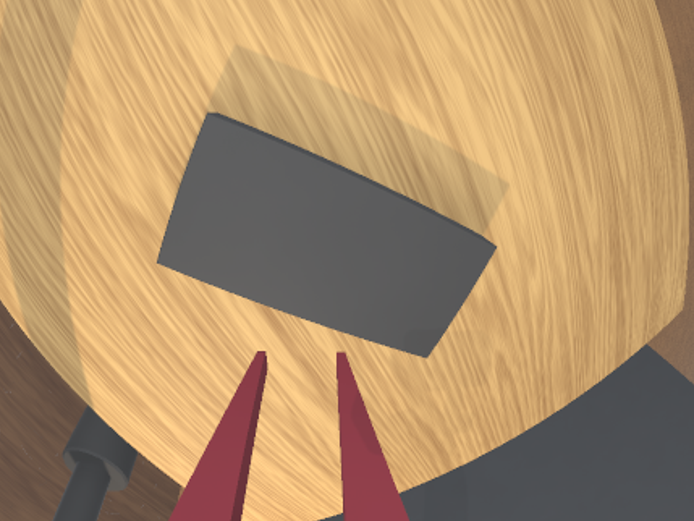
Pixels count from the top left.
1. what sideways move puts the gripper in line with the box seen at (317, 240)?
right by 0.2 inches
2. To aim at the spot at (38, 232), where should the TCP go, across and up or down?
left by 9.0 inches, up by 0.9 inches
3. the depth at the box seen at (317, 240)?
~9.1 inches
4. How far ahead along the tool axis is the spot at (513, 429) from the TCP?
~5.8 inches
